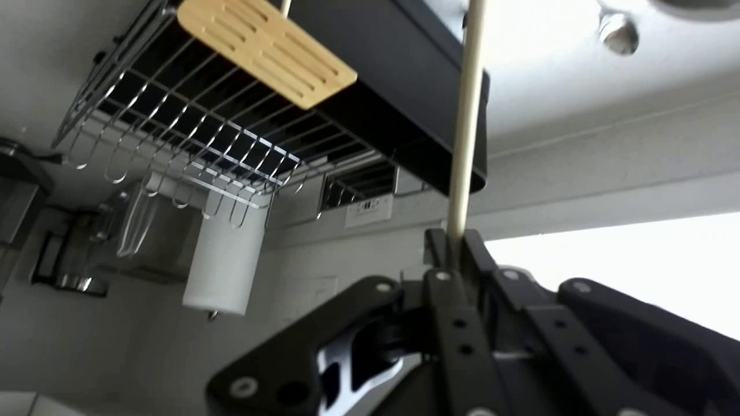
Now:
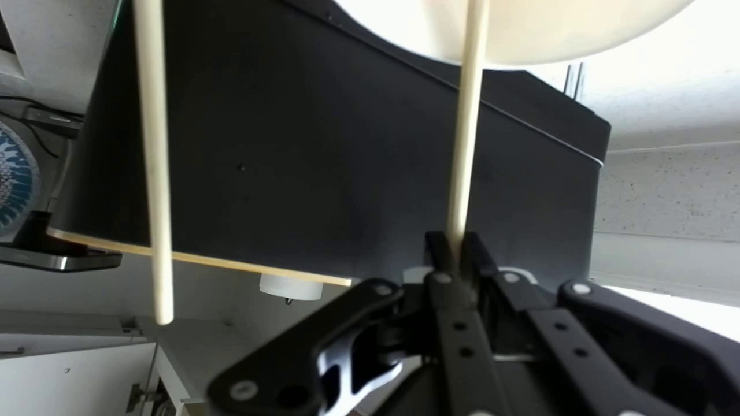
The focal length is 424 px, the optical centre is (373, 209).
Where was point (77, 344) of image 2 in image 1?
out of view
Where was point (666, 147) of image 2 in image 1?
[526, 146]
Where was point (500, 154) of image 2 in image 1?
[432, 56]
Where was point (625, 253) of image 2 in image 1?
[508, 221]
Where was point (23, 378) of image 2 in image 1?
out of view
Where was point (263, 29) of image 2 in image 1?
out of view
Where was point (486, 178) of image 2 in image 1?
[425, 64]
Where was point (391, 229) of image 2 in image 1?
[378, 58]
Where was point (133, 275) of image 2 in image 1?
[0, 337]
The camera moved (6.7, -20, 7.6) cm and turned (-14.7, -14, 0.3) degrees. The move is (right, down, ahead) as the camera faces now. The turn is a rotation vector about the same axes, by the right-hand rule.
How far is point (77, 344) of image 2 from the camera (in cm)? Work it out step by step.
Same point in image 1: out of view, so can't triangulate
Depth by eye ≈ 98.6 cm
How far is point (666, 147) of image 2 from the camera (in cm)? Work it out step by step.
Same point in image 1: (526, 146)
Lens distortion: small
Without the rotation = (526, 146) rotated by (14.7, 14, -0.3) degrees = (677, 8)
Parallax in y = 8 - 147 = -139 px
Pixels from centre = 8 - 209 = -201 px
Depth = (focal length * move down - pixels from centre * move ahead) / parallax = (424 * (-20) - (-201) * 7.6) / (-139) = (-8480 - (-1527.6)) / (-139) = -6952.4 / (-139) = 50.0 cm
